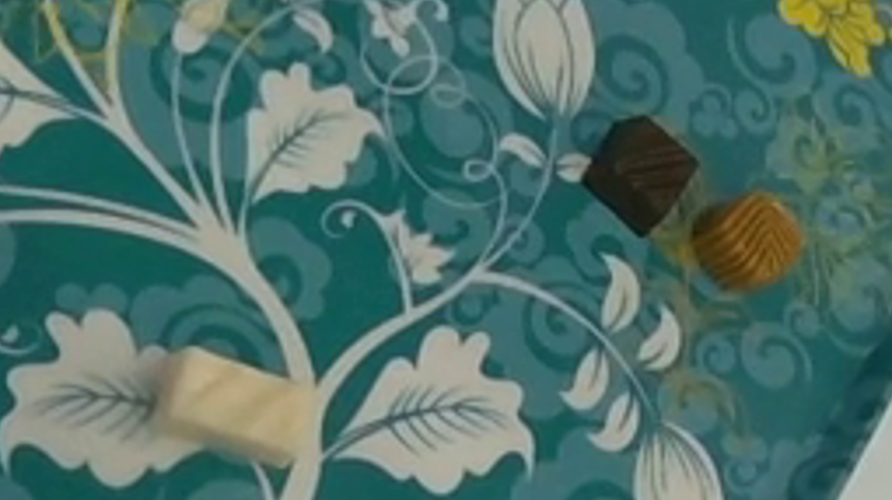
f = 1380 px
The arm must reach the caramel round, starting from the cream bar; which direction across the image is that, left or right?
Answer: right
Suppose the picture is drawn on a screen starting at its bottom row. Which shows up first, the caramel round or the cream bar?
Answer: the cream bar
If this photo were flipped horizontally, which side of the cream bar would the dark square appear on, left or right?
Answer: left
